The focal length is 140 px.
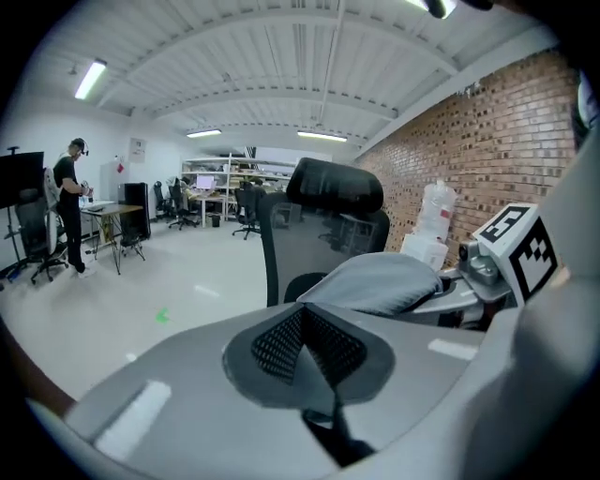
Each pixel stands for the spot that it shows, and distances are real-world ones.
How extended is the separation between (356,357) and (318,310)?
1.54 inches

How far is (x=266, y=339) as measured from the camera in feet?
0.215

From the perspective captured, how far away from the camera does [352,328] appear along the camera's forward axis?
66 mm

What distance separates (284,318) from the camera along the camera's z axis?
3.19 inches

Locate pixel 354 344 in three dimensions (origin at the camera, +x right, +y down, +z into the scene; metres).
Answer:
(0.027, 0.056, 0.058)

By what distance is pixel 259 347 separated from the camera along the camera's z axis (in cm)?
6.0

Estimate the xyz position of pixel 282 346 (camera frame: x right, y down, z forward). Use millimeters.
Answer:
(-12, 72, 77)

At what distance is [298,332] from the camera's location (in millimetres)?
93

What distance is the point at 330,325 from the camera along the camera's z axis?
75 mm

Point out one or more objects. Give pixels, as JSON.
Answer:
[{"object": "person", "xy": [67, 202]}, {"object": "cloth", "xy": [388, 280]}, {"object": "brick wall", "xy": [487, 158]}]

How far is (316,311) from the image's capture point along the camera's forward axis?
8.9 centimetres

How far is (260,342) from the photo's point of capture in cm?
6.1
